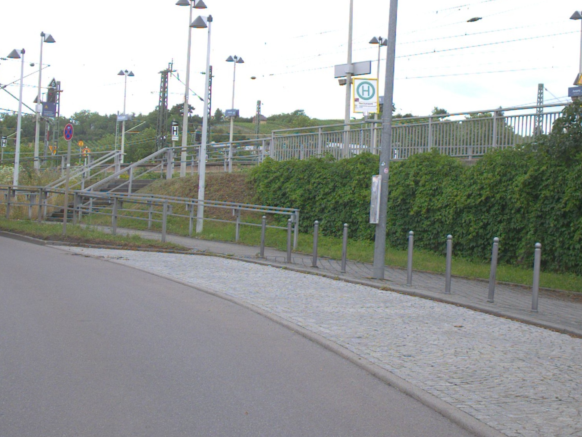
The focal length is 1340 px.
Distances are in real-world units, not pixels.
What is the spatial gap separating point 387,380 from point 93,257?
17.5 m

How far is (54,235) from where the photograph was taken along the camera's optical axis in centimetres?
3249

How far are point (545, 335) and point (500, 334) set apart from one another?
0.62 metres

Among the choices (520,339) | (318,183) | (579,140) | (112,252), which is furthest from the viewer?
(318,183)

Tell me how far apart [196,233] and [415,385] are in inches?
1047

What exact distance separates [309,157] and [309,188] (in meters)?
1.62

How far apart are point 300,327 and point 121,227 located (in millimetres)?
23533

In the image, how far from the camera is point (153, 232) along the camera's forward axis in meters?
36.7

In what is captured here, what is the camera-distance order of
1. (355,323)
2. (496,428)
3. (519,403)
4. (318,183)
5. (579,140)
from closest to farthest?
(496,428) → (519,403) → (355,323) → (579,140) → (318,183)

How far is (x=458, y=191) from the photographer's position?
32.8 meters

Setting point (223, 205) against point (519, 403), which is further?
point (223, 205)

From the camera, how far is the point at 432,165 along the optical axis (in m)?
33.8

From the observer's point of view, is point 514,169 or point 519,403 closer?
point 519,403

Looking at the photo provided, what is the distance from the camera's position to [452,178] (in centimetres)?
3332

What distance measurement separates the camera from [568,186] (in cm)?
3005

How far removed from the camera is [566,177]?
3014cm

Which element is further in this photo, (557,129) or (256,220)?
(256,220)

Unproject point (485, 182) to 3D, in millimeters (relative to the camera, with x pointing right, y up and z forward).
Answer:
(4648, 854, 32136)

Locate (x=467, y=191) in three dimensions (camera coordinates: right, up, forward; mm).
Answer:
(4264, 647, 32564)

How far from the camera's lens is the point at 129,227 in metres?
38.4

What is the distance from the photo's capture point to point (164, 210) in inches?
1530

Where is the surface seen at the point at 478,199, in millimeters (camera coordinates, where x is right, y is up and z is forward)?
(4497, 445, 32225)

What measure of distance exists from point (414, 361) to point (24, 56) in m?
37.6
